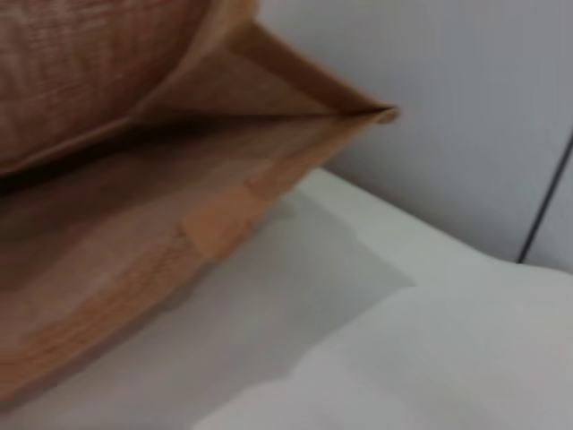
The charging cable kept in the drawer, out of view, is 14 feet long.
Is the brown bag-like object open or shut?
Open
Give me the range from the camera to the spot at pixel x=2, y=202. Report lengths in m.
Looking through the camera, the spot at pixel x=2, y=202 is about 0.370 m away.
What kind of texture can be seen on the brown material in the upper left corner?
It has a woven-looking texture with fine, crisscrossing lines.
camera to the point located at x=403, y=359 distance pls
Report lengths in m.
From the viewpoint of this photo, the point located at x=403, y=359 is 0.297 m away.
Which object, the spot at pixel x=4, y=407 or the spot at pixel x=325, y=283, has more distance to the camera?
Ranking the spot at pixel x=4, y=407 and the spot at pixel x=325, y=283 by depth, the farther comes out as the spot at pixel x=325, y=283.
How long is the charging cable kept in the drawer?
The charging cable is 14 feet long.
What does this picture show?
A blurry close-up shows a brown, bag-like object with a gaping edge above a white surface, with a pale grey panel behind it.
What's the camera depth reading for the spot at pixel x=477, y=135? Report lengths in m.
The spot at pixel x=477, y=135 has a depth from the camera of 0.362 m.
